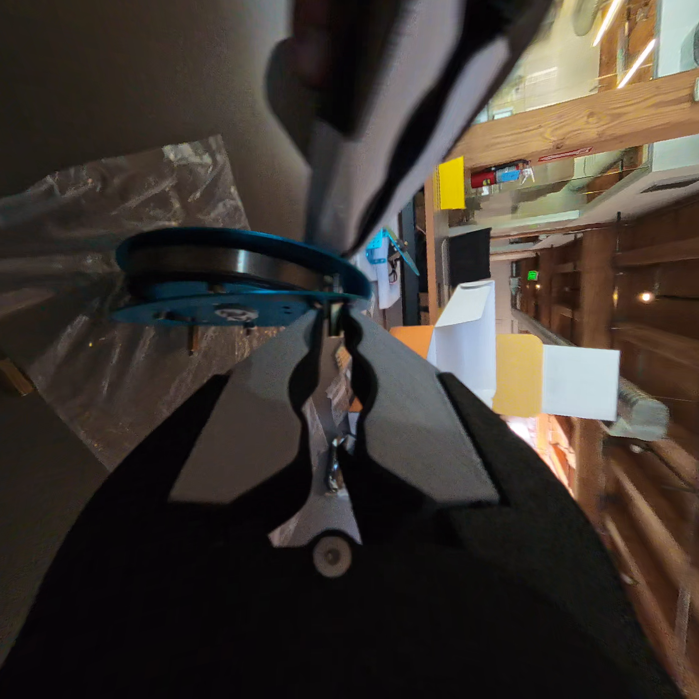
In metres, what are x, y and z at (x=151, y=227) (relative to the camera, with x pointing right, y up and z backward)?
(-0.110, 0.068, -0.179)

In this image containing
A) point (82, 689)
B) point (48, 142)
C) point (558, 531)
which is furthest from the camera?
point (48, 142)

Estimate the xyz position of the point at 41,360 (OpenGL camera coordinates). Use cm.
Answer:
(-12.8, -0.4, -13.3)

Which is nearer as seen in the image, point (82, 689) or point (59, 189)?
point (82, 689)

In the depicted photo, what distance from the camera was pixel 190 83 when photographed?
20.5 centimetres

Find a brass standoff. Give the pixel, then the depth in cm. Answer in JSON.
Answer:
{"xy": [13, 380], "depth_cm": 12.1}

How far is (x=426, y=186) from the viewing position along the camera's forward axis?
1.283 m

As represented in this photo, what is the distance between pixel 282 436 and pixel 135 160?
18.1cm

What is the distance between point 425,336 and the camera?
2.011 feet

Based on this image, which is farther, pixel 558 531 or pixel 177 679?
pixel 558 531

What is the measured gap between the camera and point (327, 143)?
0.098m

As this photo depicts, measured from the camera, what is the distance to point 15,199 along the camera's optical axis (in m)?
0.124

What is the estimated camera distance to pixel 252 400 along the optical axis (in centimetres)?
8.5

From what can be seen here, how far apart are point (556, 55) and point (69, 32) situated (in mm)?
5043

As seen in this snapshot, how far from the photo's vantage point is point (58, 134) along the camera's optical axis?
138mm

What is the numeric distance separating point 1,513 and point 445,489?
163mm

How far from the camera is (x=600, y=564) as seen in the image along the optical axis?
57 millimetres

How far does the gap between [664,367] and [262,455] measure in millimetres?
6766
